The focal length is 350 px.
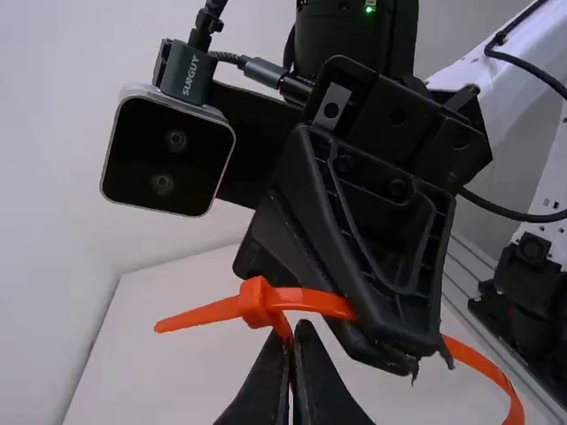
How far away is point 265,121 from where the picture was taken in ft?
0.477

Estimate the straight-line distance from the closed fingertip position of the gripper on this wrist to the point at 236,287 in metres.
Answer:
0.706

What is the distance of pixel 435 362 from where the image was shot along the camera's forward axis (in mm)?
515

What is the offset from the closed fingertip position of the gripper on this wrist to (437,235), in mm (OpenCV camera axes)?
(45, -28, 12)

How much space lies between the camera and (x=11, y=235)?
23.22 inches

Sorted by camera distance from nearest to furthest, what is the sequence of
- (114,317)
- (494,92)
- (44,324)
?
(494,92)
(44,324)
(114,317)

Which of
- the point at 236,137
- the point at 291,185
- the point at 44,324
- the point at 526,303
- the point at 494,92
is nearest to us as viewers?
the point at 291,185

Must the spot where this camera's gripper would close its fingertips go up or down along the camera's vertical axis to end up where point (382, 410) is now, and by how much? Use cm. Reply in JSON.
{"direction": "down", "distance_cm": 23.2}

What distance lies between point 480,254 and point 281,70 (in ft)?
2.073

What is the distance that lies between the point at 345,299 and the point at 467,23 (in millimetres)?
977

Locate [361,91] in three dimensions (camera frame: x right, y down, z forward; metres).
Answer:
(0.027, -0.048, 0.134)

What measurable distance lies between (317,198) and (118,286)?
930 mm

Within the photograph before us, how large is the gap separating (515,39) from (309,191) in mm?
261

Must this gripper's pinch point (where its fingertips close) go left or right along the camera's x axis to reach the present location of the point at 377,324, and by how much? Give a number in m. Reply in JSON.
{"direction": "right", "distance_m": 0.017}

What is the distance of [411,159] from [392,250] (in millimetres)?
38

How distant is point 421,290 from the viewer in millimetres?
83

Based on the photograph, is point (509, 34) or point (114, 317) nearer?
point (509, 34)

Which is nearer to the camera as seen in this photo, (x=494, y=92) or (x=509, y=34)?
(x=494, y=92)

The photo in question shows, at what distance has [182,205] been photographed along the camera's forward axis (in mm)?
138

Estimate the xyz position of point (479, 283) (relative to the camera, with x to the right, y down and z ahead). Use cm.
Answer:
(32.0, 11.5, 58.3)

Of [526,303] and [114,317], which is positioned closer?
[526,303]

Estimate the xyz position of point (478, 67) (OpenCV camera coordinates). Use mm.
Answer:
(140, -111, 256)

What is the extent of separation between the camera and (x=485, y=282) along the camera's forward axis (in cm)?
58.3

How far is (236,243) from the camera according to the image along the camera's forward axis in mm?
955

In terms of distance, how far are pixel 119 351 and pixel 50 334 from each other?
12.3 cm

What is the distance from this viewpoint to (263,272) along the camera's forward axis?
14.8 centimetres

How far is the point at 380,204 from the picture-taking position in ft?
0.390
